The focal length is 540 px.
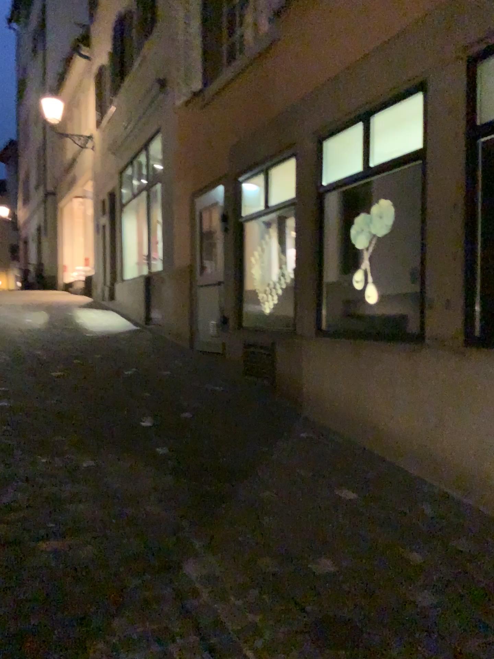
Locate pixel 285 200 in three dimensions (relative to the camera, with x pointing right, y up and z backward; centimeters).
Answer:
(35, 107, -480)

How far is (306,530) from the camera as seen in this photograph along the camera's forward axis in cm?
259

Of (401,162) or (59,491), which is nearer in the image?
(59,491)

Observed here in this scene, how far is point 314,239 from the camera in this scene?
4.44 metres

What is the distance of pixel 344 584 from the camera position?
2.18m

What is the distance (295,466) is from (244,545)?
0.99 m

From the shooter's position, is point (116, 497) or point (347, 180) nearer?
point (116, 497)

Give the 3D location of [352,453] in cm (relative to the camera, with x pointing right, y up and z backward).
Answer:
(71, -87, -360)

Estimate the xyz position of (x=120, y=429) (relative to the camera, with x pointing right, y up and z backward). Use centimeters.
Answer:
(-90, -77, -389)

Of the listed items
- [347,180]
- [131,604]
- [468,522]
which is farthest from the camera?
[347,180]

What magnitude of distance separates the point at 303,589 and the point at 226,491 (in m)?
0.92

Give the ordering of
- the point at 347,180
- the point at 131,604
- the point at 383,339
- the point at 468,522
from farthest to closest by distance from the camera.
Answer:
the point at 347,180
the point at 383,339
the point at 468,522
the point at 131,604

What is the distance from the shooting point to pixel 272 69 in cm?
480

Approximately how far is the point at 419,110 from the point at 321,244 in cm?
135

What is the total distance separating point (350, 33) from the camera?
3.92m

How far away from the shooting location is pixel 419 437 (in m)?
3.25

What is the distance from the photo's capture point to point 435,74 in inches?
126

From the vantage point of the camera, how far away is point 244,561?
2.32m

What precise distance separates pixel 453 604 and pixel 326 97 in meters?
3.51

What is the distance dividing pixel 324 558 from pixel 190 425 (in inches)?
74.3

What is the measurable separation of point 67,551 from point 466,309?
2.31 meters

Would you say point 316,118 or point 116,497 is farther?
point 316,118

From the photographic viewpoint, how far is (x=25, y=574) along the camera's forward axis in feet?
6.88
